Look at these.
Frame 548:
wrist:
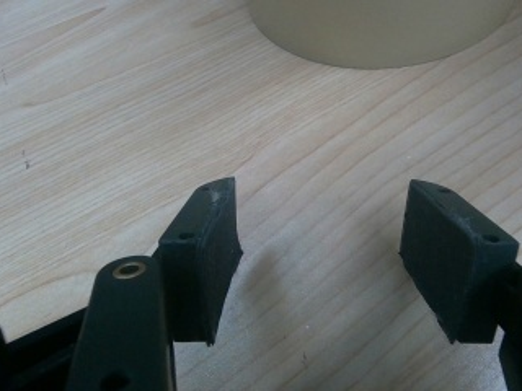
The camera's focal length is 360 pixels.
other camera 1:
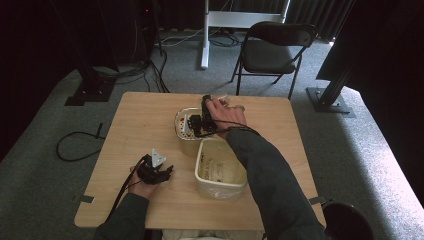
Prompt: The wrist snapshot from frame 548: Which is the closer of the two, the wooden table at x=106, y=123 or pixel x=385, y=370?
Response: Pixel x=385, y=370 is nearer the lens.

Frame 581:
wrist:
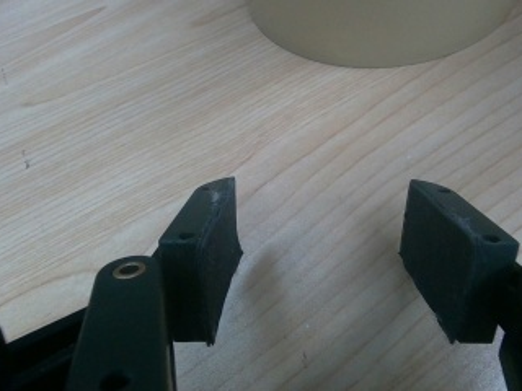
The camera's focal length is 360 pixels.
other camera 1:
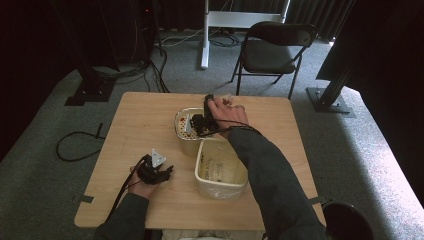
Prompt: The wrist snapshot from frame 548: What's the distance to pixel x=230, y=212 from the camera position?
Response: 9.6 centimetres, roughly.

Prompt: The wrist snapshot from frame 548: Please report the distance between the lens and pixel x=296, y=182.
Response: It's about 13.0 centimetres away.

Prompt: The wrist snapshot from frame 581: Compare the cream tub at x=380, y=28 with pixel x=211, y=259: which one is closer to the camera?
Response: Should be pixel x=211, y=259.

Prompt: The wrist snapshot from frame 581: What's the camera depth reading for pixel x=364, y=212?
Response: It's about 11.8 centimetres away.

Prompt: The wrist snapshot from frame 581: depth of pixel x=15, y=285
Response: Close to 13.3 centimetres.

